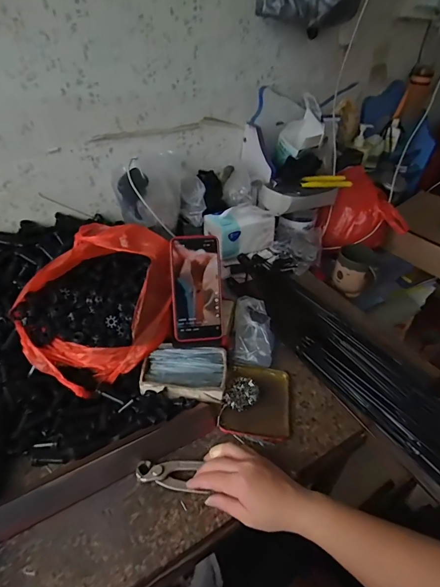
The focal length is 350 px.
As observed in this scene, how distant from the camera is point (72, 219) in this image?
779mm

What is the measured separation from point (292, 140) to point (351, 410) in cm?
70.5

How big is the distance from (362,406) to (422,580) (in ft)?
0.756

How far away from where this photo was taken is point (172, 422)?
495 millimetres

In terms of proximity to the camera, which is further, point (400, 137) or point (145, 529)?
point (400, 137)

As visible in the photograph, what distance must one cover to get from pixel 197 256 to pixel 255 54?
22.81 inches

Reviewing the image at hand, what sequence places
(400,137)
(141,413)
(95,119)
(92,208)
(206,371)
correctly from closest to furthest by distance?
(141,413)
(206,371)
(95,119)
(92,208)
(400,137)

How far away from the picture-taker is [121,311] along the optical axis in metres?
0.553

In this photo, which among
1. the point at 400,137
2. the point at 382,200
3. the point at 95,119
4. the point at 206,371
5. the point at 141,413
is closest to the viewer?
the point at 141,413

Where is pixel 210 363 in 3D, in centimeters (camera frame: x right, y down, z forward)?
(-1.5, 11.3, 57.2)

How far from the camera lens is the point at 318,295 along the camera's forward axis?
0.745 meters

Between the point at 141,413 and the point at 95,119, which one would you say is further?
the point at 95,119

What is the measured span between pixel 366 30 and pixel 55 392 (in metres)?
1.143

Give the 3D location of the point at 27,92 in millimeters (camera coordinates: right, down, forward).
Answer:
(-340, -353, 615)

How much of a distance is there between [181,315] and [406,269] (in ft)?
2.566

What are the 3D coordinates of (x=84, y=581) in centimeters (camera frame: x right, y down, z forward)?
(-14.2, 30.2, 37.2)

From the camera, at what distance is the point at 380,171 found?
3.317ft

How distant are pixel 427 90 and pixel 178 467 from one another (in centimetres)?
124.8

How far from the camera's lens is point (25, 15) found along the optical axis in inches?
21.93

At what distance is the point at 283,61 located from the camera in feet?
2.806

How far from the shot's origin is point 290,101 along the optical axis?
0.904 meters

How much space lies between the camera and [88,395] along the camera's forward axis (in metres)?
0.505

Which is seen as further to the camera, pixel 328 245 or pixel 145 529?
pixel 328 245
